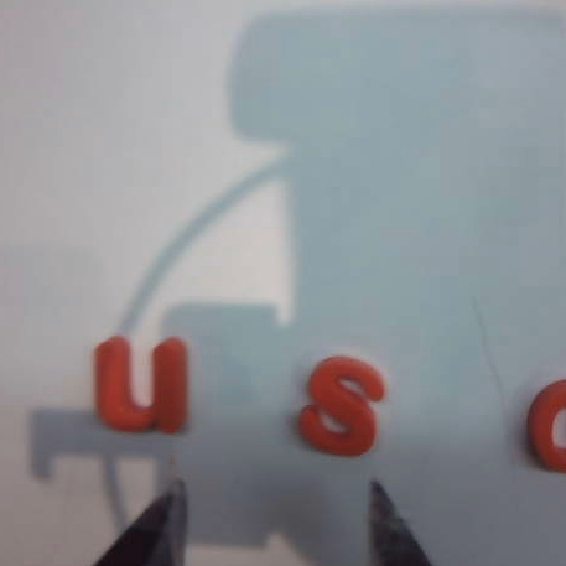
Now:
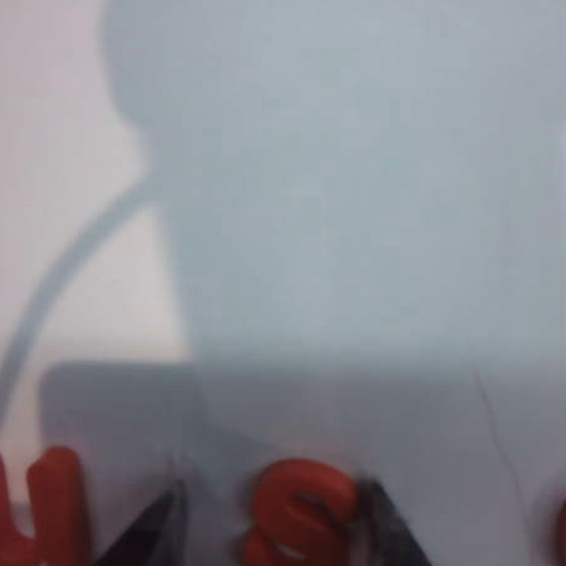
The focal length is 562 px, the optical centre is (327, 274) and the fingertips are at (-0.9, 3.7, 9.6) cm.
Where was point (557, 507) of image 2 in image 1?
[529, 402]
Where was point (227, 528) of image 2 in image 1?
[290, 405]
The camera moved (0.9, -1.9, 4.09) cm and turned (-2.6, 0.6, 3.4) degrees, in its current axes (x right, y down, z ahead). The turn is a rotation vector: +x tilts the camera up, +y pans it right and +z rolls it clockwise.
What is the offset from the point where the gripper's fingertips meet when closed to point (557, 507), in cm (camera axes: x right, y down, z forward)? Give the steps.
Same point in image 1: (529, 402)
Lens distortion: small
Without the rotation = (529, 402) rotated by (2.6, -0.6, -3.4) degrees = (527, 363)
Parallax in y = 363 - 507 = -144 px
Pixels from centre = 363 - 274 = 89 px
Depth = (focal length * move down - pixels from centre * move ahead) / parallax = (562 * (-1.9) - 89 * 4.09) / (-144) = (-1067.8 - 364.01) / (-144) = -1431.81 / (-144) = 9.9 cm
Right of the camera = (x - centre x) * depth / focal length = (557 - 327) * 9.9 / 562 = 4.1 cm
Down from the camera = (y - centre y) * depth / focal length = (507 - 274) * 9.9 / 562 = 4.1 cm
From the fingertips = (right, down, depth) - fingertips = (4.1, 4.1, 9.9) - (-0.9, 3.7, 9.6) = (5.0, 0.4, 0.3) cm
Is that point where the fingertips would close? maybe
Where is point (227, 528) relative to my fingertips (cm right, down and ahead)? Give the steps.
Same point in image 1: (290, 405)
Lens distortion: small
Without the rotation = (290, 405) rotated by (2.6, -0.6, -3.4) degrees = (291, 381)
Parallax in y = 381 - 528 = -147 px
Pixels from centre = 381 - 274 = 107 px
Depth = (focal length * move down - pixels from centre * move ahead) / parallax = (562 * (-1.9) - 107 * 4.09) / (-147) = (-1067.8 - 437.63) / (-147) = -1505.43 / (-147) = 10.2 cm
Right of the camera = (x - centre x) * depth / focal length = (227 - 327) * 10.2 / 562 = -1.8 cm
Down from the camera = (y - centre y) * depth / focal length = (528 - 274) * 10.2 / 562 = 4.6 cm
From the fingertips = (right, down, depth) - fingertips = (-1.8, 4.6, 10.2) - (-0.9, 3.7, 9.6) = (-0.9, 0.9, 0.6) cm
Is that point where the fingertips would close? maybe
